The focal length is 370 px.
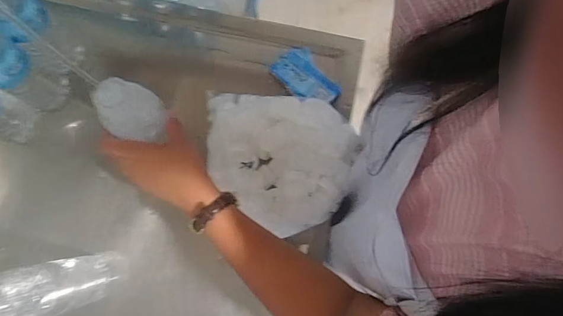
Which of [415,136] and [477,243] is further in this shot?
[415,136]

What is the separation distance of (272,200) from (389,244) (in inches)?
9.87

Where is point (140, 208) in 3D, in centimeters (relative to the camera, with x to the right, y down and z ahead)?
(-20.4, 7.3, 53.4)

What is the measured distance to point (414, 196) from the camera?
0.269 metres

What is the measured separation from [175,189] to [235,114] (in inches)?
6.15

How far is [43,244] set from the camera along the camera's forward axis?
1.718 ft

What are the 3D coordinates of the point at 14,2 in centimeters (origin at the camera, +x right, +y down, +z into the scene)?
(-31.4, -18.3, 43.3)

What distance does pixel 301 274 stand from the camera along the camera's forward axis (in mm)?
396

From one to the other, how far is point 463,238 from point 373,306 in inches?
7.92

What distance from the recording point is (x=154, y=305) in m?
0.524

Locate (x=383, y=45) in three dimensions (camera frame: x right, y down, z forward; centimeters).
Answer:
(15.8, -17.3, 56.9)

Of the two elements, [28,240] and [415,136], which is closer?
[415,136]

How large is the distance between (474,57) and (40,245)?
0.580 meters

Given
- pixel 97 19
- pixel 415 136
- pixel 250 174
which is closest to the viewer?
pixel 415 136

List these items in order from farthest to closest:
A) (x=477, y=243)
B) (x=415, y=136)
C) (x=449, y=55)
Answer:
1. (x=415, y=136)
2. (x=449, y=55)
3. (x=477, y=243)

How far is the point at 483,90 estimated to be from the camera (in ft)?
0.721

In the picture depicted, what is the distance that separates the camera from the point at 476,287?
0.208 m

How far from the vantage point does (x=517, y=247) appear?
194mm

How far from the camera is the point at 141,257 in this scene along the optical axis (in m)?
0.532

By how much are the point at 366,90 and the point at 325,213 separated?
20.1 cm

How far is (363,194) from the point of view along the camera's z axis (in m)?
0.364

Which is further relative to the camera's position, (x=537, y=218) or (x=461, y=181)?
(x=461, y=181)

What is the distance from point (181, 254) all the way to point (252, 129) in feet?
0.684
